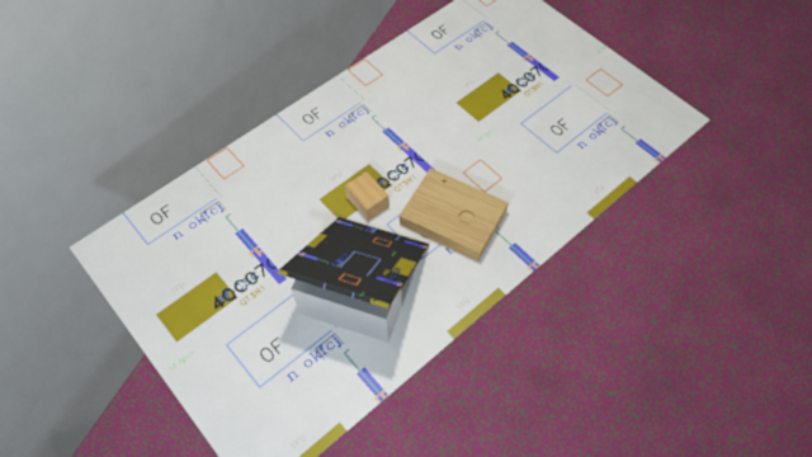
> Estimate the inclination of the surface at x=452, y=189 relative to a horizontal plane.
1°
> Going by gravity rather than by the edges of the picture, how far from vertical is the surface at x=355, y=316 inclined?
1°
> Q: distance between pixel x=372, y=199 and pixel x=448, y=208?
0.08 meters
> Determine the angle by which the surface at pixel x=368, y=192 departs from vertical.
90°
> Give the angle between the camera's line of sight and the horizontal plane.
60°
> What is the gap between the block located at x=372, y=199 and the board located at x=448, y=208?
0.02 meters
